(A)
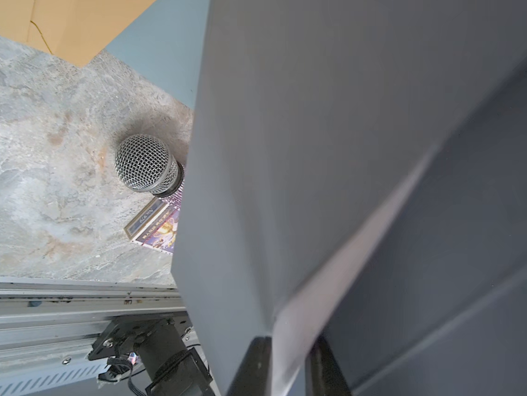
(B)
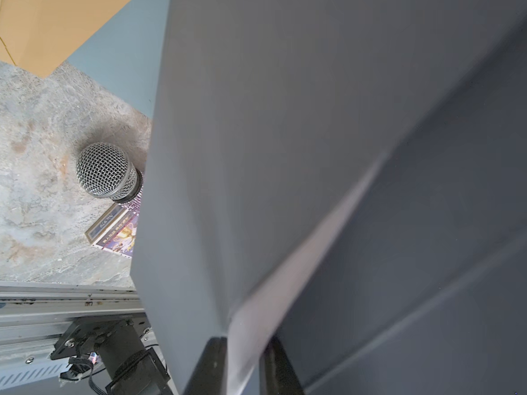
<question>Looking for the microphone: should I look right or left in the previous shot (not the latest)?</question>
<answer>left</answer>
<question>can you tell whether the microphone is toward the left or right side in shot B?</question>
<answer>left</answer>
